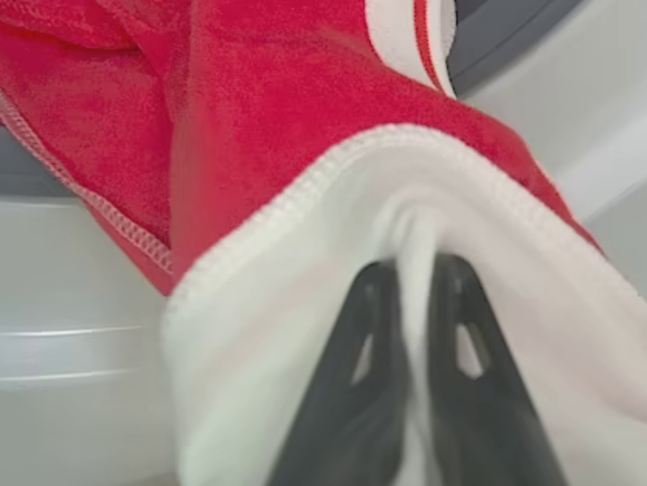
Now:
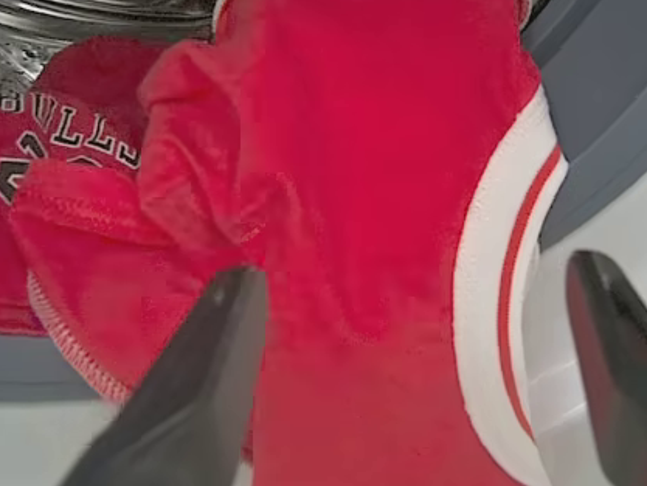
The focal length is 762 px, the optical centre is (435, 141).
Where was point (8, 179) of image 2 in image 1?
out of view
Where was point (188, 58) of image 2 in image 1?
out of view
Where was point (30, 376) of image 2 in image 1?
out of view
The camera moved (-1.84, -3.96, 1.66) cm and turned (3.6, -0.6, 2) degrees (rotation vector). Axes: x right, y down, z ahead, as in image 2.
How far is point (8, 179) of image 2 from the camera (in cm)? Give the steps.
In image 1: out of view, so can't triangulate
Depth ≈ 23.9 cm
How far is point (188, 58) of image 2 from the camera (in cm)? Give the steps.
In image 1: out of view, so can't triangulate
Depth ≈ 22.5 cm
